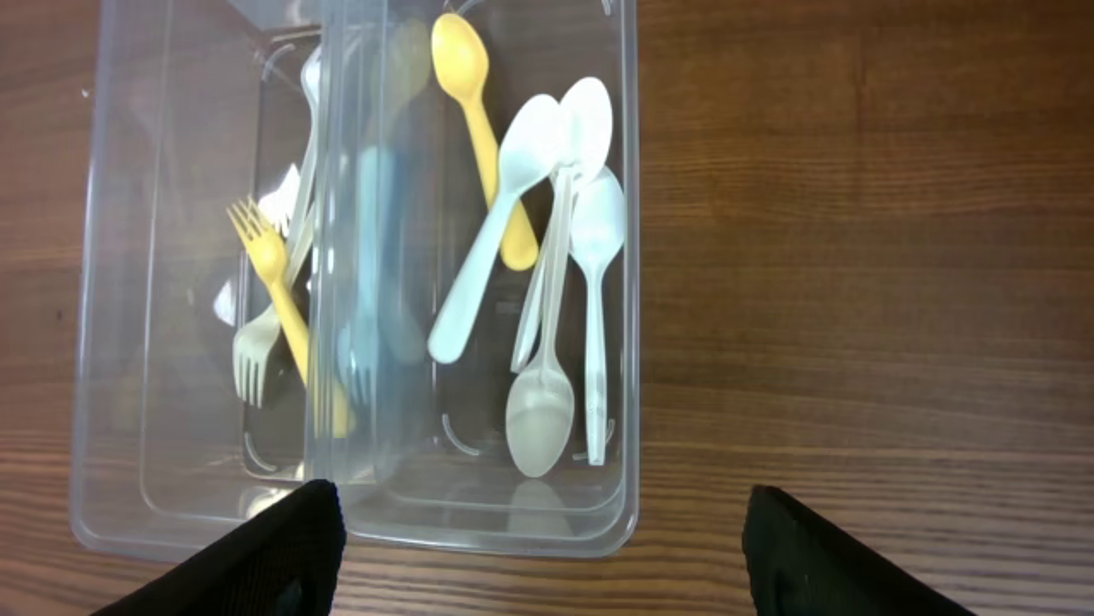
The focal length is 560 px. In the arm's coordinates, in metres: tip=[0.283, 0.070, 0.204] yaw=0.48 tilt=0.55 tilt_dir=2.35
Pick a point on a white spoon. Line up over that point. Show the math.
White spoon: at (530, 154)
Where the gripper would land: (612, 407)
Gap right in the image ≈ -0.043 m
Gap up in the image ≈ 0.138 m
Image right, in the arm's axes = (cos(yaw), sin(yaw)) = (cos(0.48), sin(0.48)) = (0.887, 0.462)
Image up, in the arm's axes = (-sin(yaw), cos(yaw)) = (-0.462, 0.887)
Move = gap right × image right + gap up × image up = -0.043 × (0.887, 0.462) + 0.138 × (-0.462, 0.887) = (-0.102, 0.103) m
Target = tip + move = (0.283, 0.070) + (-0.102, 0.103) = (0.181, 0.173) m
Distance to move = √((-0.102)² + 0.103²) = 0.145 m
Lined up before the move (within 0.02 m)? 0.145 ≥ 0.02, so no
